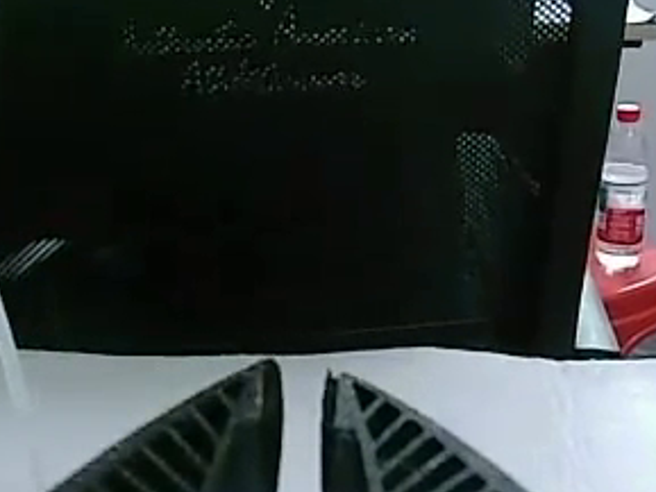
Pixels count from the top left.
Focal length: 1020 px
Prompt: is pixel (334, 470) behind pixel (464, 357) depth-wise
[A] Yes [B] No
Response: B

Prompt: Along the viewing direction, how far away is pixel (5, 209)?
[A] 64 cm [B] 91 cm [C] 45 cm [D] 32 cm
Response: A

Prompt: Compute the depth of pixel (568, 406) in camera coordinates.
[A] 22 cm [B] 97 cm [C] 46 cm [D] 10 cm
Response: C

Prompt: Tell me the distance from the camera to pixel (73, 91).
[A] 199 cm [B] 88 cm [C] 58 cm [D] 132 cm
Response: C

Prompt: In this picture, how far from the camera is pixel (153, 143)?
[A] 115 cm [B] 219 cm [C] 60 cm [D] 31 cm
Response: C

Prompt: If I'm looking through this camera, how far away is pixel (446, 293)?
[A] 65 cm [B] 222 cm [C] 120 cm
Response: A

